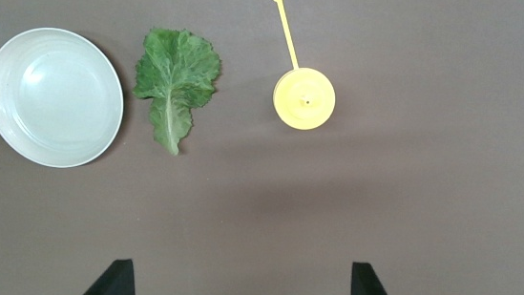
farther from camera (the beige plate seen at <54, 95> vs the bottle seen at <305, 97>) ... the beige plate
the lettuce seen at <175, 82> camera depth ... 51.8 cm
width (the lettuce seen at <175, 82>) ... 11.1 cm
